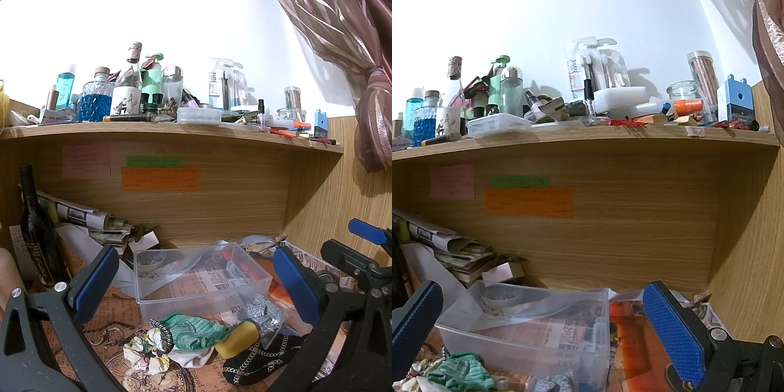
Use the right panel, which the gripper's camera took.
depth of the surface at (613,378)
I need it in inches. Just the number.
=> 10.8
depth of the surface at (422,374)
I need it in inches. Just the number.
=> 7.6
depth of the surface at (667,37)
I need it in inches. Just the number.
=> 17.4
depth of the surface at (523,389)
I need it in inches. Just the number.
=> 9.1
depth of the surface at (422,268)
I need it in inches. Just the number.
=> 14.8
depth of the surface at (433,294)
I need it in inches. Just the number.
=> 3.2
